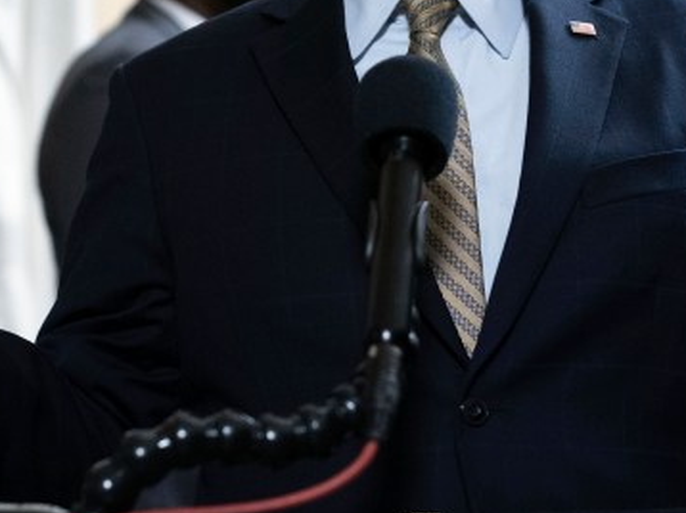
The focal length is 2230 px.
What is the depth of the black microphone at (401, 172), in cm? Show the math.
Edge pixels: (384, 62), (384, 439)
Actual size across the line of sight ≈ 25.2 cm
Size in the image = 439 − 62 = 377 px
Distance from the camera = focal length × actual size / size in the image = 2230 × 25.2 / 377 = 149.1 cm
